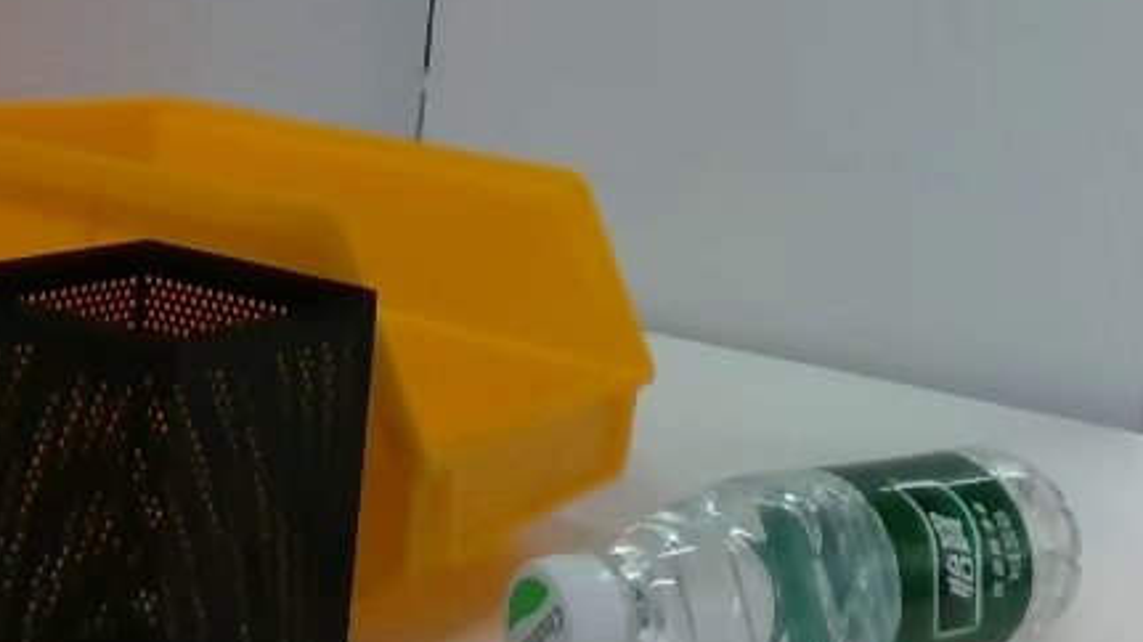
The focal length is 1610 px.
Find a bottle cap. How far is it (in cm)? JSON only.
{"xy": [568, 603], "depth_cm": 38.8}
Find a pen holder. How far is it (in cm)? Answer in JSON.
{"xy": [139, 415], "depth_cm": 32.2}
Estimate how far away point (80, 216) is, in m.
0.46
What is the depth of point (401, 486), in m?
0.42
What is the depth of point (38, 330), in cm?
33.1
